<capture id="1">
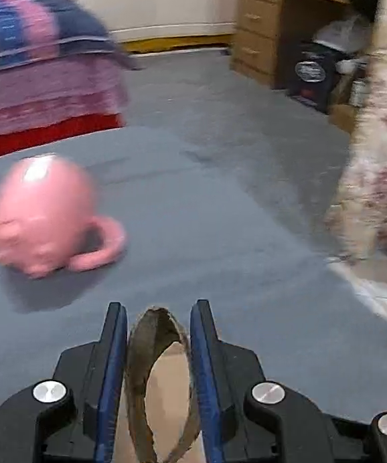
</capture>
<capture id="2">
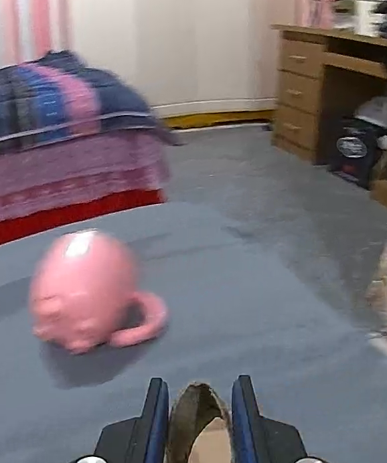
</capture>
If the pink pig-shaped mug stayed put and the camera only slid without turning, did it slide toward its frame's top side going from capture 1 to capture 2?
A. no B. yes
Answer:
B.
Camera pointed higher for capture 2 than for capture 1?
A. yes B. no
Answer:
A.
